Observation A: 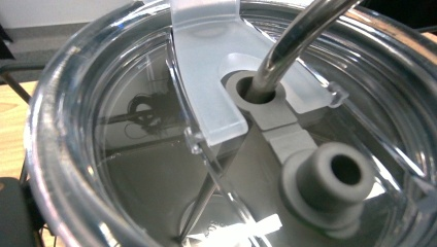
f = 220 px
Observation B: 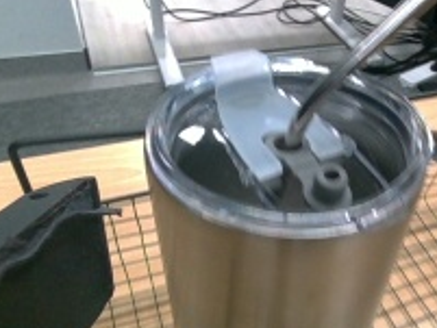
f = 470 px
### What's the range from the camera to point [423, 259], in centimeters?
That's 32 centimetres.

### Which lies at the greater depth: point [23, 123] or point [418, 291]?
That would be point [23, 123].

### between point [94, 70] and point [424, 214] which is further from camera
Point [94, 70] is the more distant one.

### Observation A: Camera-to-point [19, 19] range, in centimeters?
About 127 centimetres.

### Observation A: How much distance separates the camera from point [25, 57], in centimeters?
Its depth is about 122 centimetres.

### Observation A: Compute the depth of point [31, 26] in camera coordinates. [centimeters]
131 centimetres or so.

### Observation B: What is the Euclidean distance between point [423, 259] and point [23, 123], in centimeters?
Around 133 centimetres, point to point.

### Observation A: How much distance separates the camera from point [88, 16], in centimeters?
Its depth is about 133 centimetres.

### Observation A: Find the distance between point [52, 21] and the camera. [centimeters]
132 centimetres.

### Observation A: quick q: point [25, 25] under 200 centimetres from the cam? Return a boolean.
True

